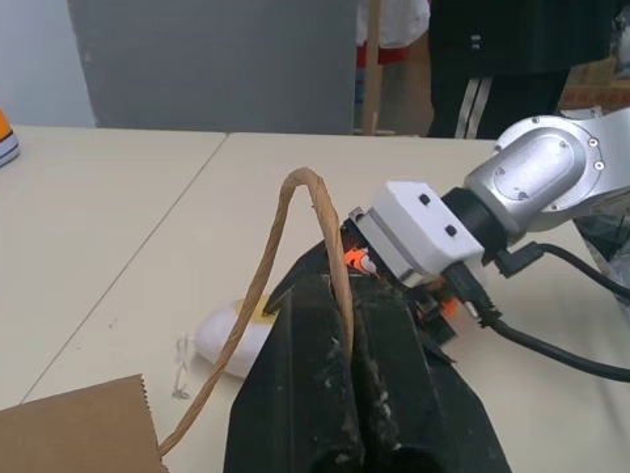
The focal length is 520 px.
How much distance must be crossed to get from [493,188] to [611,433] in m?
0.148

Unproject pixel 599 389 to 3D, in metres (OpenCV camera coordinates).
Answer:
(0.166, 0.090, 0.304)

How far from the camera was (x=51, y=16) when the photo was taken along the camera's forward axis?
2.829 feet

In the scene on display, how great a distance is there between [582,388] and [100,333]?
0.310m

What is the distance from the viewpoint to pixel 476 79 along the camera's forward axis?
0.957 m

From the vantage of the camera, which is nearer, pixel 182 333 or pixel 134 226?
pixel 182 333

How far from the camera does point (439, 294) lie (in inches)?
10.90

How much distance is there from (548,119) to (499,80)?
0.740 meters

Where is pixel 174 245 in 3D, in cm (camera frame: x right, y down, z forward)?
(-12.3, 0.9, 44.8)

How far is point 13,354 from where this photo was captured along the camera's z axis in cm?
33.5

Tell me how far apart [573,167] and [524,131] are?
0.107 ft

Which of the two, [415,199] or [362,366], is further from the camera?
[415,199]

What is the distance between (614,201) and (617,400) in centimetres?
11.6

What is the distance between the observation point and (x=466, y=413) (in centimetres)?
6.4

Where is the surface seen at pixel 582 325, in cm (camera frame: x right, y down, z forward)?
(17.9, 6.0, 35.2)

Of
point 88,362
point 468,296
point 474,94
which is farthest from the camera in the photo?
point 474,94

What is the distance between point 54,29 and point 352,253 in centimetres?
85.1

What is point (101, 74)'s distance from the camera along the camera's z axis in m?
0.968

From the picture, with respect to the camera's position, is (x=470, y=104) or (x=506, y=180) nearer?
(x=506, y=180)

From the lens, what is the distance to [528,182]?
26.8cm

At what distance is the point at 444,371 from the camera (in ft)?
0.229

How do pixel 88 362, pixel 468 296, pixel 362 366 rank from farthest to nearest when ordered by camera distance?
pixel 88 362, pixel 468 296, pixel 362 366

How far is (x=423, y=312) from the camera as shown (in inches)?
10.92
